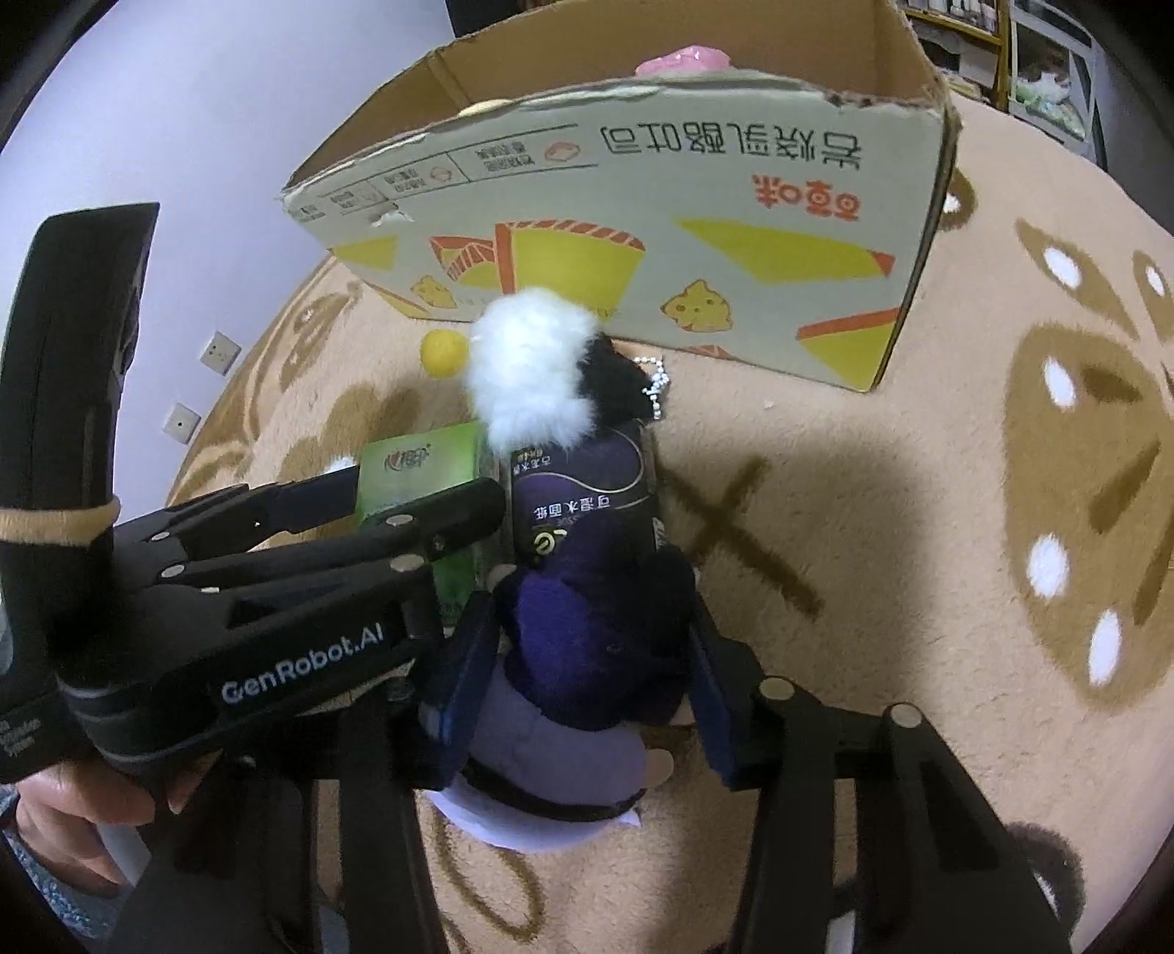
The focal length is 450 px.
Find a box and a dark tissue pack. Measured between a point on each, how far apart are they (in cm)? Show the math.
Box: pixel (752, 213), depth ≈ 8.7 cm
Dark tissue pack: pixel (556, 485), depth ≈ 14.0 cm
Offset across the image ≈ 8.0 cm
Depth offset = 14.0 - 8.7 = 5.3 cm
Total distance = √(offset across the image² + depth offset²) = √(8.0² + 5.3²) = 9.6 cm
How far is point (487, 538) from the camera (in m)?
0.141
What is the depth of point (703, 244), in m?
0.105
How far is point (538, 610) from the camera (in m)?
0.096
